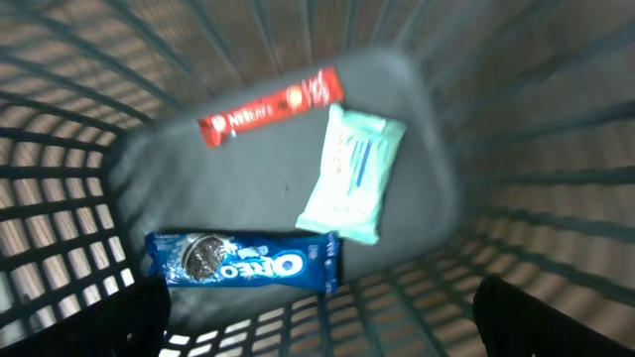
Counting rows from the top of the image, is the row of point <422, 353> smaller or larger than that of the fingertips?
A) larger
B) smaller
A
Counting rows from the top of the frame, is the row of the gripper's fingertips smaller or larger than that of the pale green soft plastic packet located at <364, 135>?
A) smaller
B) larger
B
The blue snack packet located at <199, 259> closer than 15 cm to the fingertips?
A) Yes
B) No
B
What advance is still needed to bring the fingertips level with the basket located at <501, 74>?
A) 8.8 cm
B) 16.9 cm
B
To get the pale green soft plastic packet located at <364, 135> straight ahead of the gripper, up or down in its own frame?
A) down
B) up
A
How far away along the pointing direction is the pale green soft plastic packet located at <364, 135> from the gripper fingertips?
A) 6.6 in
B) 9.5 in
B
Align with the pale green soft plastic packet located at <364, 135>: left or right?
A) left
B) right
B
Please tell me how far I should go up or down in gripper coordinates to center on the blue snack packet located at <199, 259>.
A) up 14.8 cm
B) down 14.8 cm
B
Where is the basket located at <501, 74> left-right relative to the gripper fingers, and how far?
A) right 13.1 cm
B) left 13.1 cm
A
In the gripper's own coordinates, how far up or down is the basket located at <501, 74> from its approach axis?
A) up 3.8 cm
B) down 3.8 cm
A
